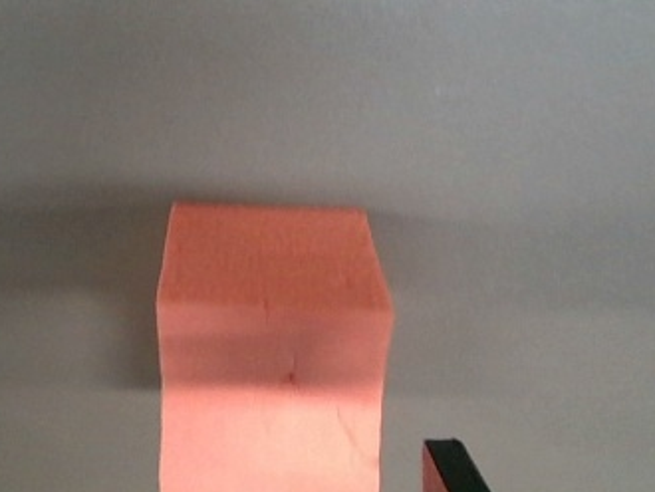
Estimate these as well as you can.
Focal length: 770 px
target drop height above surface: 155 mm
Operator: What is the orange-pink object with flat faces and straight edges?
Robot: It looks like a block.
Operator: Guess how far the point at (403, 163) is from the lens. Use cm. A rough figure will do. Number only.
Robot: 24
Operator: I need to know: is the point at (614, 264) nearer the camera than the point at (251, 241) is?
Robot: no
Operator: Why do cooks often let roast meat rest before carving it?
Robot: Resting helps the meat hold on to more of its juices when it's cut.
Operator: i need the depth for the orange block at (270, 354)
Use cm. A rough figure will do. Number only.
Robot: 19
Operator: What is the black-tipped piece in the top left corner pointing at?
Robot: There's no black-tipped piece in the top left corner; the one in view is at the bottom, right of centre.
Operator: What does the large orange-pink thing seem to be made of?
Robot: Possibly painted wood
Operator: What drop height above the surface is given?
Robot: The drop height given is 155 mm.
